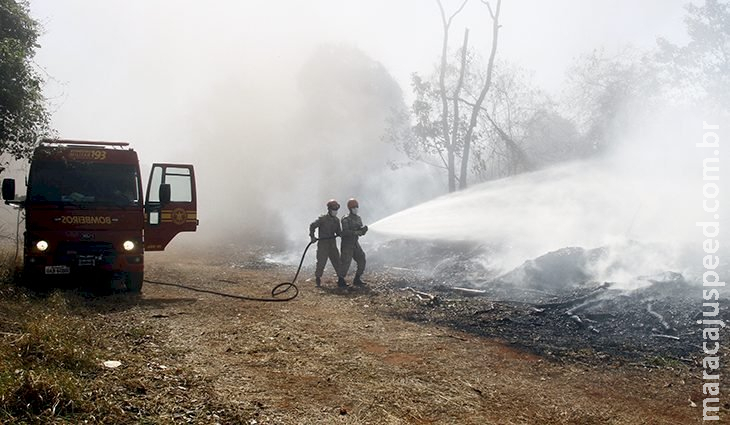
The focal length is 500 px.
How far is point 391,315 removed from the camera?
8461mm

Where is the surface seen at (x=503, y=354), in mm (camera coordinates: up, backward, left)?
(-1772, -6234, -1729)

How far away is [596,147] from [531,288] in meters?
21.9

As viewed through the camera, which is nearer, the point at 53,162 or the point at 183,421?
the point at 183,421

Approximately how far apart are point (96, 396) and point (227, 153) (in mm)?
34686

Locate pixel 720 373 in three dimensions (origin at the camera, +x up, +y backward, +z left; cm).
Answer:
(-176, -545, -388)

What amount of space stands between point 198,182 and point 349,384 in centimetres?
3429

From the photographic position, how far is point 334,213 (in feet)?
39.4

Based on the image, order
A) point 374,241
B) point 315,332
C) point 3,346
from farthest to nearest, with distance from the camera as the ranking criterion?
point 374,241 → point 315,332 → point 3,346

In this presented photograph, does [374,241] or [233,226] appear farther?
[233,226]

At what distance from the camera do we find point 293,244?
21.0 meters

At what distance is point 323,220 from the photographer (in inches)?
463

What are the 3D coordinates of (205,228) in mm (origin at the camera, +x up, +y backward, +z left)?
(-960, -29953, 9565)

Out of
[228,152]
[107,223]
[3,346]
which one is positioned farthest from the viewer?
[228,152]

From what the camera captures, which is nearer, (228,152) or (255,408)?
(255,408)

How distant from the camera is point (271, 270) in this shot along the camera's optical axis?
14.5 meters

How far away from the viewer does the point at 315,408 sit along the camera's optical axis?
430 cm

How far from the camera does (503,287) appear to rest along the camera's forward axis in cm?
1048

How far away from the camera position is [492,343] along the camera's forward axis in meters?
6.76

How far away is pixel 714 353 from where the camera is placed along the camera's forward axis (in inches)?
237

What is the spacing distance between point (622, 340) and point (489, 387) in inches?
110

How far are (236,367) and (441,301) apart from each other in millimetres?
5102

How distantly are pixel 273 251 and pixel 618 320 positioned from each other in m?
14.1
